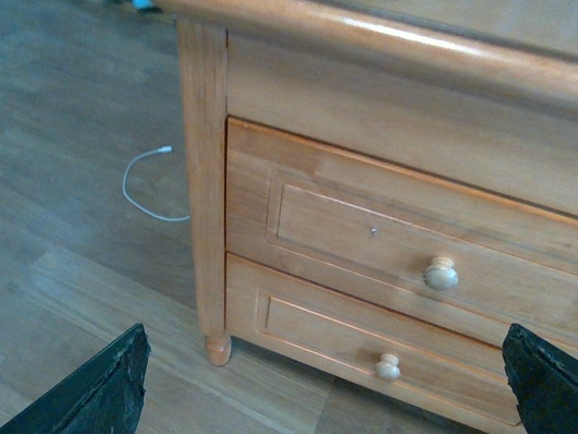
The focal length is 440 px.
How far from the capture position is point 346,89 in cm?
27.9

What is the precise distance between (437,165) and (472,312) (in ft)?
0.472

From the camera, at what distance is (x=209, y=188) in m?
0.377

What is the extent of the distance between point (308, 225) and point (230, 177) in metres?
0.076

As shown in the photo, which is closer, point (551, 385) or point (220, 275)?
point (551, 385)

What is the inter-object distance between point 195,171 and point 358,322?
21.1 cm

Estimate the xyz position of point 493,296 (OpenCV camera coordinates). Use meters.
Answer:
(0.161, 0.062, 0.340)

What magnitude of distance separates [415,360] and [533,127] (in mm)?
263

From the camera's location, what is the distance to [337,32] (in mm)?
250

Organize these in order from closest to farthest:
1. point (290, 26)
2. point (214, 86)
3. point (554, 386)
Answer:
point (554, 386), point (290, 26), point (214, 86)

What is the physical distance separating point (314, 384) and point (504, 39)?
500 mm

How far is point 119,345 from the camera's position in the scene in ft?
0.287

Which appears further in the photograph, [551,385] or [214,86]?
[214,86]

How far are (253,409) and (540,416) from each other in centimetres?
53.8

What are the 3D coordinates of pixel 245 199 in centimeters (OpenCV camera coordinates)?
(-3.7, -1.5, 37.0)

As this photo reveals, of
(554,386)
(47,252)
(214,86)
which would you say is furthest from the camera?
(47,252)

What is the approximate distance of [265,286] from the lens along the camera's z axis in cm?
43.8

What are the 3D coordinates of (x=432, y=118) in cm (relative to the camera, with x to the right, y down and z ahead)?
(8.8, -6.1, 27.1)

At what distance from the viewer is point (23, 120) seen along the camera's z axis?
103.0cm

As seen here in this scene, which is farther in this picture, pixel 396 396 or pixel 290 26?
pixel 396 396

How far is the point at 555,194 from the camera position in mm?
274

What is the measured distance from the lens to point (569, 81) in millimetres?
225

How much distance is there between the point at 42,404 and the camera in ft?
0.231
